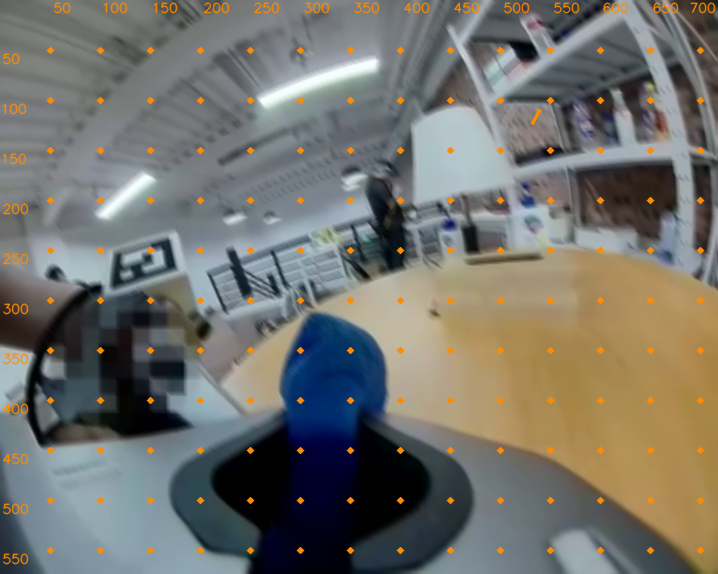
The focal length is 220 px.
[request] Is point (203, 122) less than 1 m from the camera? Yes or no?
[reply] no
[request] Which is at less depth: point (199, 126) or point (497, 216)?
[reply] point (497, 216)
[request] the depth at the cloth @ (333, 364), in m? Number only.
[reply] 0.08
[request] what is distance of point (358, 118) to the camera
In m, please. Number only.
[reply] 3.16
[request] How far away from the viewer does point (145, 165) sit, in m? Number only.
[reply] 2.01
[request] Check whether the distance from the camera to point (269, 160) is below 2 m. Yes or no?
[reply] no
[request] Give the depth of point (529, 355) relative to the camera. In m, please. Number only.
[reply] 0.23
